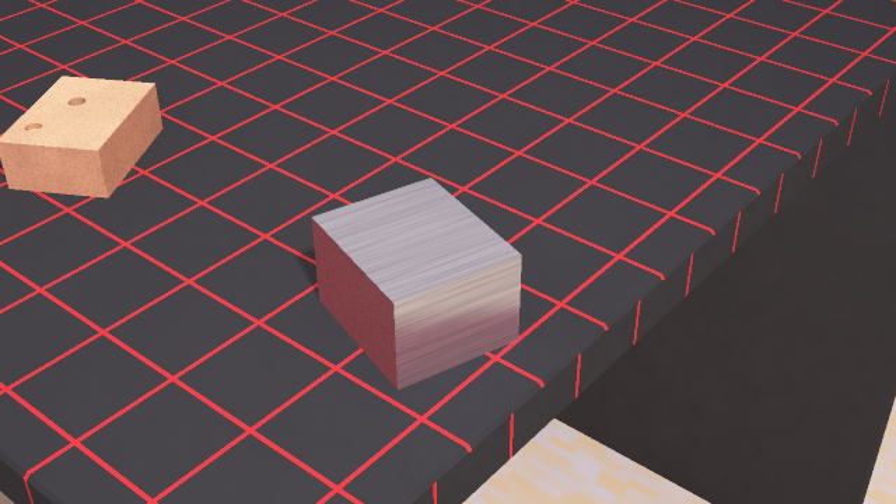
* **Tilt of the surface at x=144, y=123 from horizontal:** 90°
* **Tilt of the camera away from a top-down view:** 55°
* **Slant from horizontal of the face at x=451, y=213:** 0°
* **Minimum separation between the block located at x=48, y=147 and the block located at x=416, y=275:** 15.0 cm
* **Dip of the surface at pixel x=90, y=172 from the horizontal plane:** 90°
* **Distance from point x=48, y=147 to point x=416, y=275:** 24.1 cm
